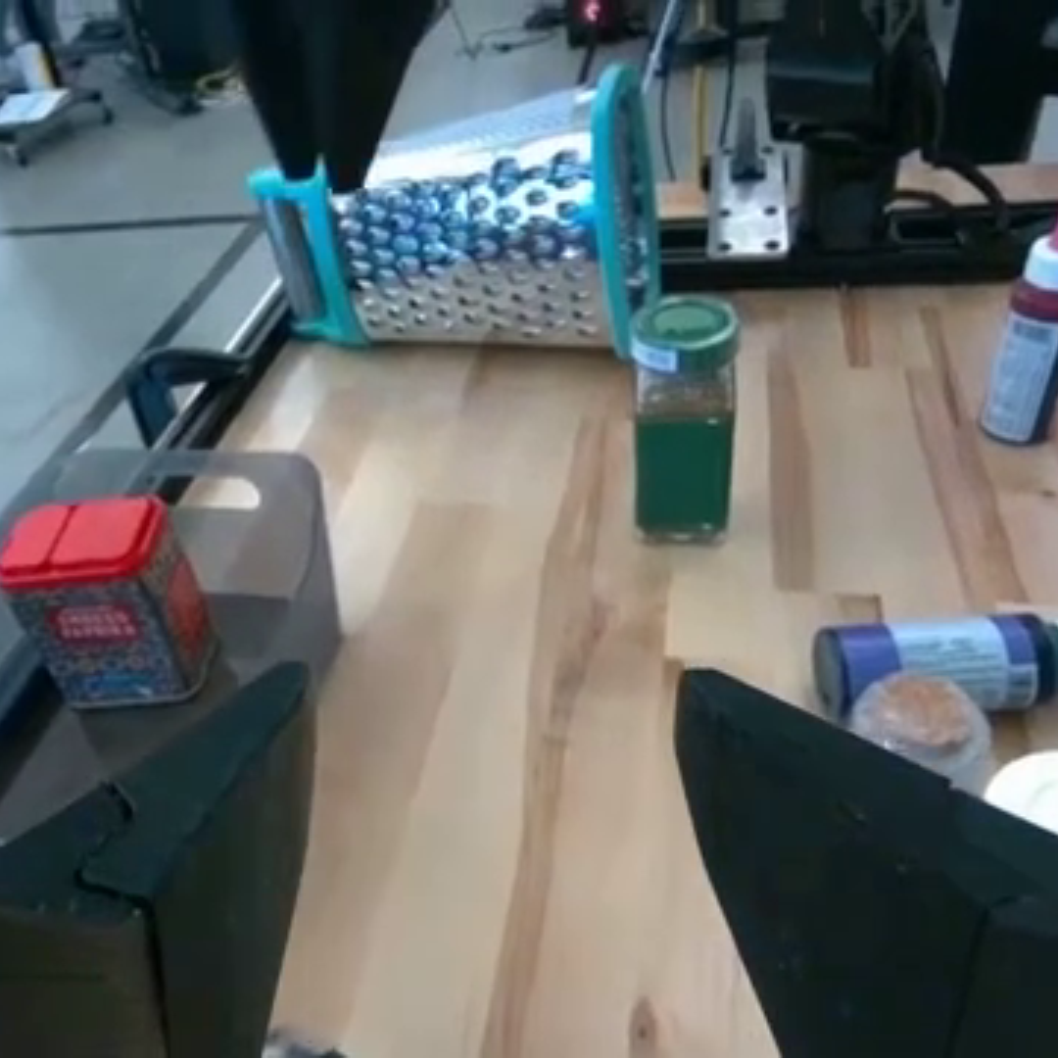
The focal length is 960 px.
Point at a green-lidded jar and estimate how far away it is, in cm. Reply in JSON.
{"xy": [686, 327], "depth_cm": 39.2}
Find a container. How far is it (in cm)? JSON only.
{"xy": [92, 571], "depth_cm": 37.0}
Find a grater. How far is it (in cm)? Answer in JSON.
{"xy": [492, 239], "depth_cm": 53.7}
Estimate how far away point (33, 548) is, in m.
0.383
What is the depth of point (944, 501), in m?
0.445
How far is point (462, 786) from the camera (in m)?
0.368
